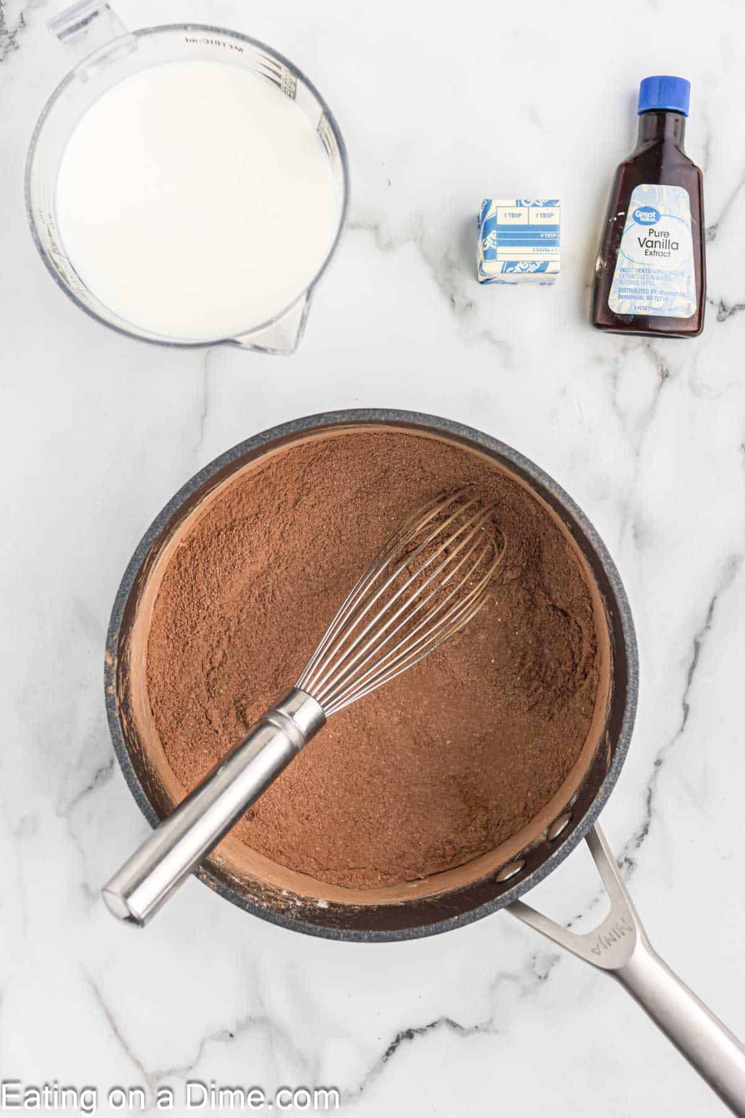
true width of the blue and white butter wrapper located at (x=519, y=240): 34 millimetres
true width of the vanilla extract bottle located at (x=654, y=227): 39 millimetres
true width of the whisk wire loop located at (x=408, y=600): 41 millimetres
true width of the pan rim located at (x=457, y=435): 183 millimetres
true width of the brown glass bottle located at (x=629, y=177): 38 millimetres
